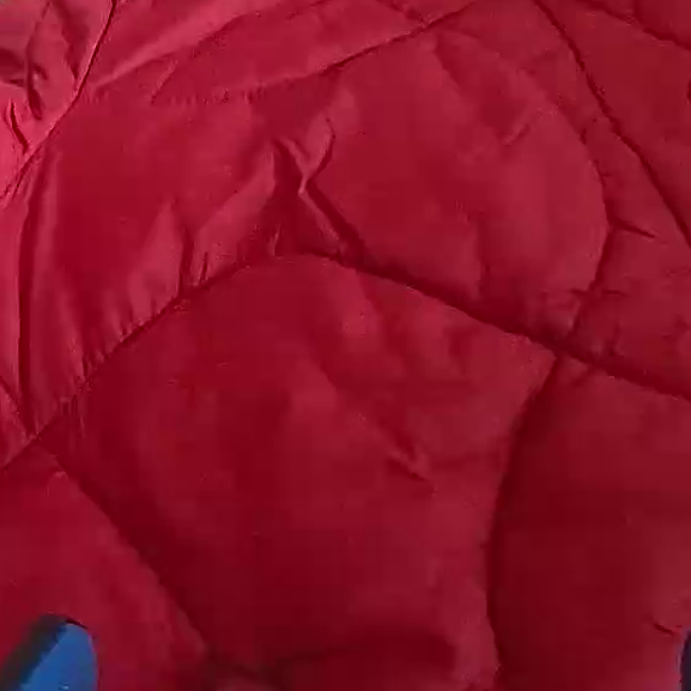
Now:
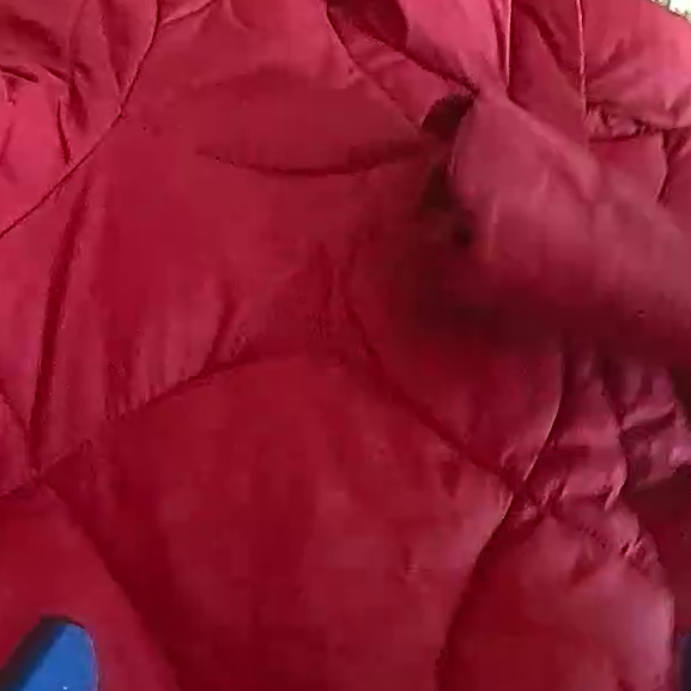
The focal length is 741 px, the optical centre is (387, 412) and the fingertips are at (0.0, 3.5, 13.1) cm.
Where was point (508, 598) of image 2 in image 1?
[557, 473]
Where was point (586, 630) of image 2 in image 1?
[674, 498]
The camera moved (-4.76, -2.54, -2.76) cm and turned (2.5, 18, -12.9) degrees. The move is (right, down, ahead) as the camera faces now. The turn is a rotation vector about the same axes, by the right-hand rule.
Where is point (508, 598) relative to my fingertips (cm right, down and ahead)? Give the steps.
In image 1: (557, 473)
Lens distortion: small
With the camera's turn undone = (557, 473) rotated by (-2.5, -18, 12.9) degrees = (302, 514)
Shift in x = 302 - 508 = -206 px
Pixels from centre = 302 - 387 = -85 px
Depth = (focal length × move right - pixels from centre × move ahead) / shift = (741 × (-4.76) - (-85) × (-2.76)) / (-206) = (-3527.16 - 234.6) / (-206) = -3761.76 / (-206) = 18.3 cm
Right of the camera ≈ 3.1 cm
Down from the camera ≈ 4.7 cm
From the fingertips = (right, down, depth) - fingertips = (3.1, 4.7, 18.3) - (0.0, 3.5, 13.1) = (3.1, 1.2, 5.2) cm
Between the fingers? no
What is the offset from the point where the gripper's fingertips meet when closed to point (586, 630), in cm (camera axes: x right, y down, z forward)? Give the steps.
In image 1: (674, 498)
Lens distortion: significant, but it mostly cancels in the depth
With the camera's turn undone = (674, 498) rotated by (-2.5, -18, 12.9) degrees = (403, 558)
Shift in x = 403 - 586 = -183 px
Pixels from centre = 403 - 387 = 16 px
Depth = (focal length × move right - pixels from centre × move ahead) / shift = (741 × (-4.76) - 16 × (-2.76)) / (-183) = (-3527.16 - (-44.16)) / (-183) = -3483 / (-183) = 19.0 cm
Right of the camera ≈ 5.4 cm
Down from the camera ≈ 6.0 cm
From the fingertips = (right, down, depth) - fingertips = (5.4, 6.0, 19.0) - (0.0, 3.5, 13.1) = (5.4, 2.5, 5.9) cm
Between the fingers? no
